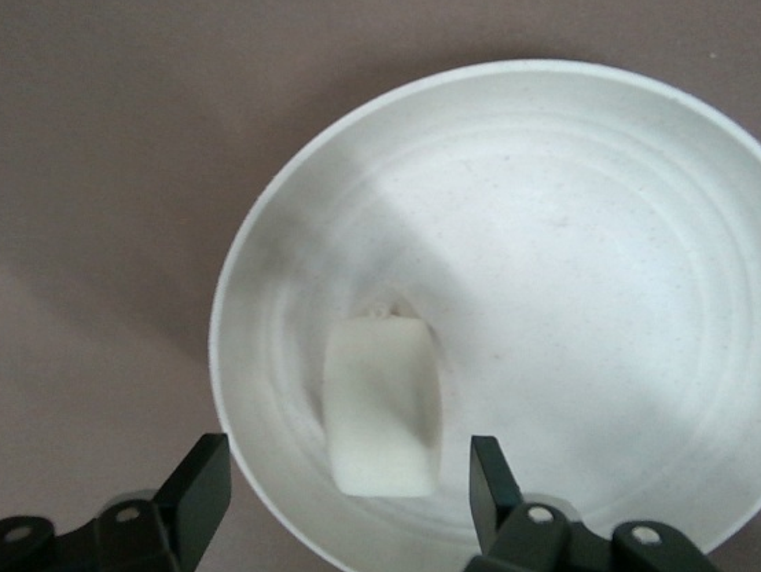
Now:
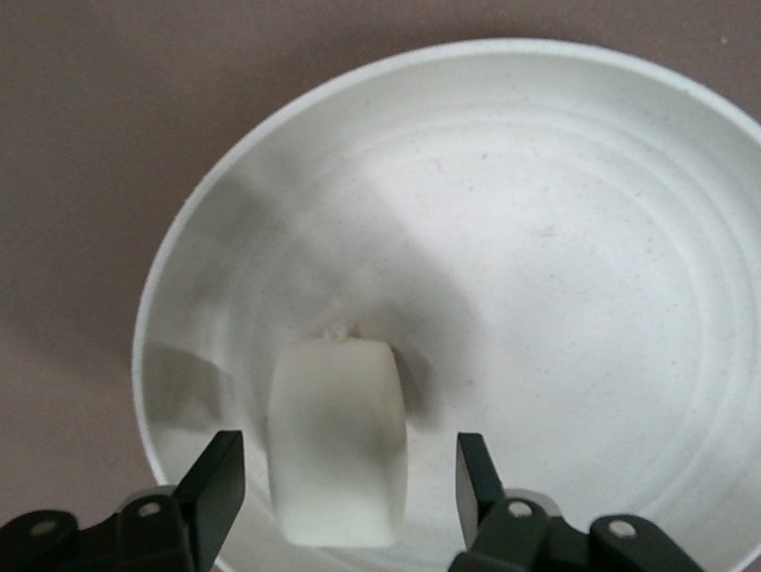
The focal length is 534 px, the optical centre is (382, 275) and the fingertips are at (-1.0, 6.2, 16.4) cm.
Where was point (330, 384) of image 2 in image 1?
[377, 352]
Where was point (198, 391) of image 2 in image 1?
[262, 360]
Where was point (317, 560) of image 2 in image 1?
[364, 508]
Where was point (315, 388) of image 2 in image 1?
[364, 355]
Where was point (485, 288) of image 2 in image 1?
[508, 272]
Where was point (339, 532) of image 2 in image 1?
[384, 484]
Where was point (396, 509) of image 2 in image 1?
[434, 462]
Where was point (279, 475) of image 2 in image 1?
[333, 429]
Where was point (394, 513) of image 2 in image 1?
[432, 466]
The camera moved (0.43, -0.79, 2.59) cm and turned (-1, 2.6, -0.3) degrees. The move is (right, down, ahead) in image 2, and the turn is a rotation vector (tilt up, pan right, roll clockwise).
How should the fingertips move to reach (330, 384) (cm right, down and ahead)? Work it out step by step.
Match in image 1: (377, 352)
Lens distortion: small
Without the rotation = (377, 352) rotated by (1, -2.6, 0.3) degrees = (352, 343)
Parallax in y = 343 - 384 = -41 px
Pixels from centre = 343 - 275 = 68 px
Depth = (focal length * move down - pixels from centre * move ahead) / parallax = (534 * (-0.79) - 68 * 2.59) / (-41) = (-421.86 - 176.12) / (-41) = -597.98 / (-41) = 14.6 cm
Right of the camera = (x - centre x) * depth / focal length = (330 - 382) * 14.6 / 534 = -1.4 cm
Down from the camera = (y - centre y) * depth / focal length = (384 - 275) * 14.6 / 534 = 3.0 cm
From the fingertips = (right, down, depth) - fingertips = (-1.4, 3.0, 14.6) - (-1.0, 6.2, 16.4) = (-0.4, -3.2, -1.8) cm
Would the fingertips close on that exact spot? no
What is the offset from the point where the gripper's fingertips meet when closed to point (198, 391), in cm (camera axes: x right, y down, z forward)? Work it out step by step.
Match in image 1: (262, 360)
Lens distortion: small
Without the rotation = (262, 360) rotated by (1, -2.6, 0.3) degrees = (236, 351)
Parallax in y = 351 - 391 = -40 px
Pixels from centre = 351 - 275 = 76 px
Depth = (focal length * move down - pixels from centre * move ahead) / parallax = (534 * (-0.79) - 76 * 2.59) / (-40) = (-421.86 - 196.84) / (-40) = -618.7 / (-40) = 15.5 cm
Right of the camera = (x - centre x) * depth / focal length = (198 - 382) * 15.5 / 534 = -5.3 cm
Down from the camera = (y - centre y) * depth / focal length = (391 - 275) * 15.5 / 534 = 3.4 cm
From the fingertips = (right, down, depth) - fingertips = (-5.3, 3.4, 15.5) - (-1.0, 6.2, 16.4) = (-4.3, -2.8, -0.9) cm
Would the fingertips close on that exact spot? no
